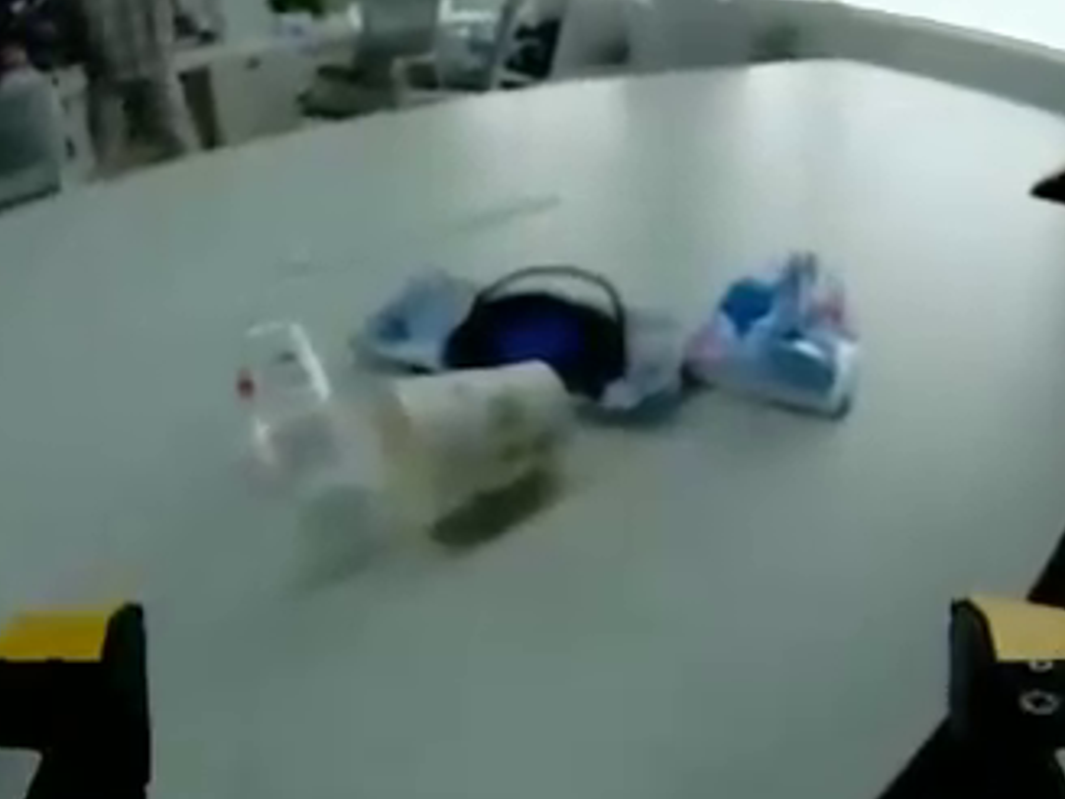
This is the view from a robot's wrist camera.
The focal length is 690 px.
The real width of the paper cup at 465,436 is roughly 5.7 cm.
